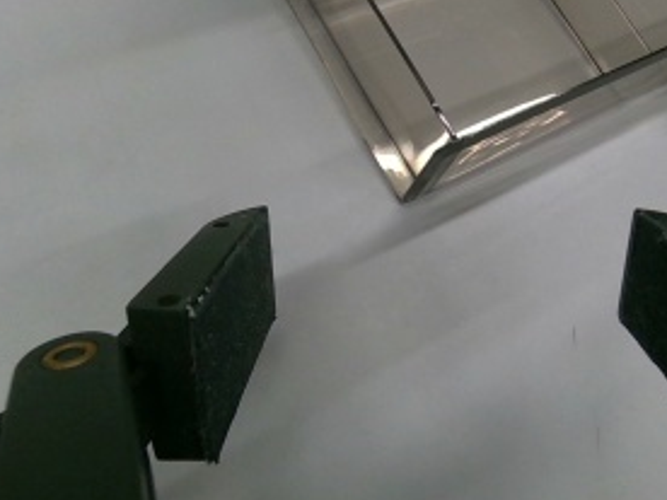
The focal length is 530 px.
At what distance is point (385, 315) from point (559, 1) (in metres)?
0.12

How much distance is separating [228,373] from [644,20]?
0.553 ft

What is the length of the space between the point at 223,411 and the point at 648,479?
0.338ft

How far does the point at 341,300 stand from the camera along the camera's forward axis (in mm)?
124

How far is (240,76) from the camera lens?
0.459 ft

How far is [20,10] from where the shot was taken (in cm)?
14.1

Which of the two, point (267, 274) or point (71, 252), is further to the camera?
point (71, 252)

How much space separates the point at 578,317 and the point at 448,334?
3.5 cm

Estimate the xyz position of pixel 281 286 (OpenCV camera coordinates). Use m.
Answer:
(-0.012, 0.008, 0.124)

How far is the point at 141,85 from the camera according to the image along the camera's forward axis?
0.449 feet

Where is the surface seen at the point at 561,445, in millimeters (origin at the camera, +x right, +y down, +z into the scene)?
(53, 46, 117)

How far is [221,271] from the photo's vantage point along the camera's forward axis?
76 millimetres

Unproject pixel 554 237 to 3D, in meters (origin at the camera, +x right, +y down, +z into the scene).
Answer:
(0.059, -0.003, 0.133)

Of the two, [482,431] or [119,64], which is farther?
[119,64]

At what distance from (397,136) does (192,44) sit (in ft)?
0.19

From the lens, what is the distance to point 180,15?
0.473ft

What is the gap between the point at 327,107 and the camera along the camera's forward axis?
13.9cm

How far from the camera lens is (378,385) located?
119mm

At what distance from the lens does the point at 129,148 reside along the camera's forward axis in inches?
5.18

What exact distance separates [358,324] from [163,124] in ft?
0.23

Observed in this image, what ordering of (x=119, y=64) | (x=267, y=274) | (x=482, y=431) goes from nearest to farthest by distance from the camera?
1. (x=267, y=274)
2. (x=482, y=431)
3. (x=119, y=64)

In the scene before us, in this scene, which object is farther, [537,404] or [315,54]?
[315,54]

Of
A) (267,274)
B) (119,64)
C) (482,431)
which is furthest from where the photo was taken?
(119,64)
